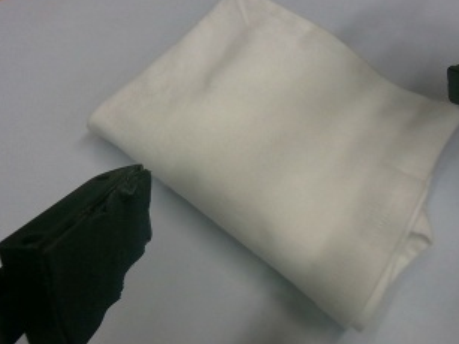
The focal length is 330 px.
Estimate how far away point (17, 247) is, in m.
0.054
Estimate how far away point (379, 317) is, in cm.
15.3
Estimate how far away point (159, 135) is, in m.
0.162
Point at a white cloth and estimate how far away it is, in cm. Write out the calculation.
Location: (295, 145)
Endpoints: (178, 43), (429, 239)
Size in the image = sqrt((429 - 178)^2 + (239 - 43)^2) = 318 px
Actual size ≈ 17.5 cm
Distance = focal length * actual size / size in the image = 330 * 17.5 / 318 = 18.2 cm
